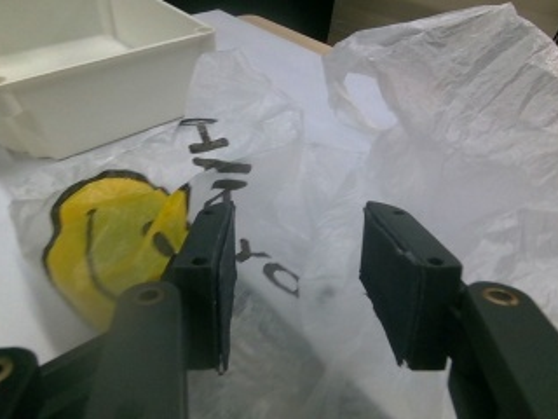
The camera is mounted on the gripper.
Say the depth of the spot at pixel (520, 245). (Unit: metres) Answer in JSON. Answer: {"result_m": 0.162}
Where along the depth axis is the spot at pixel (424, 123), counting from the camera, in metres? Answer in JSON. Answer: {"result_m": 0.198}
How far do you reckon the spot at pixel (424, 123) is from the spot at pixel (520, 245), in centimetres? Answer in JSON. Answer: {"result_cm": 7.4}
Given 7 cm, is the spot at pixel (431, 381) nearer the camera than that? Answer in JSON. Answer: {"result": false}
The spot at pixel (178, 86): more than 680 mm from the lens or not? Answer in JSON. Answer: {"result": false}
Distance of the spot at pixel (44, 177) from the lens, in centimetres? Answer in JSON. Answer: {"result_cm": 30.3}
